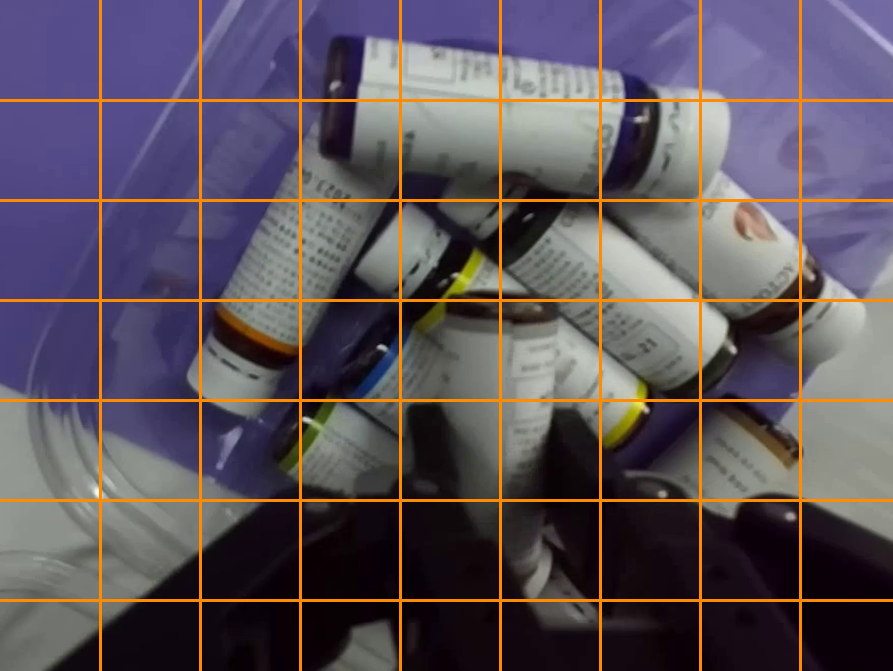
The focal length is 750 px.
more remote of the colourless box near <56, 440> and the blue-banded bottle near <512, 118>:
the colourless box
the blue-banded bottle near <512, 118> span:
7.8cm
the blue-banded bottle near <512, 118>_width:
2.1cm
